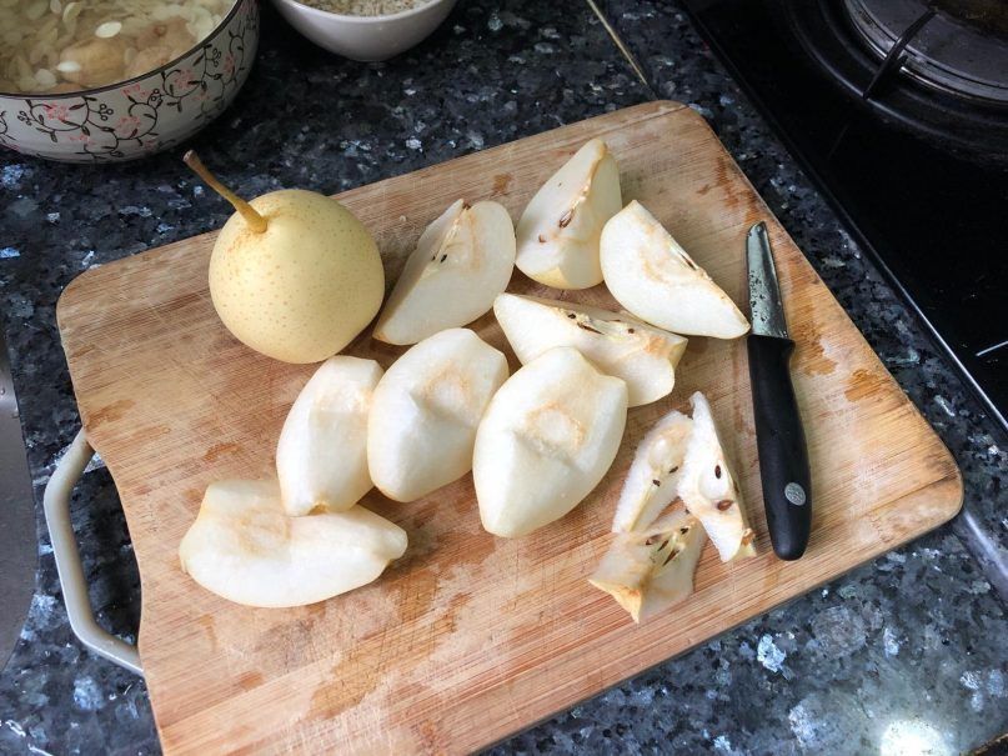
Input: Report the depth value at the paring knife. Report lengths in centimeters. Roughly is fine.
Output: 61 cm
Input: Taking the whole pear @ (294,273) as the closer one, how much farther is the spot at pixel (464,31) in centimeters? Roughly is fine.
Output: 21 cm
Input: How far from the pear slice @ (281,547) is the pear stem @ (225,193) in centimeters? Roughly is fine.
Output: 16 cm
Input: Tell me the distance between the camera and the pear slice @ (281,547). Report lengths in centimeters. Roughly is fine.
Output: 57 cm
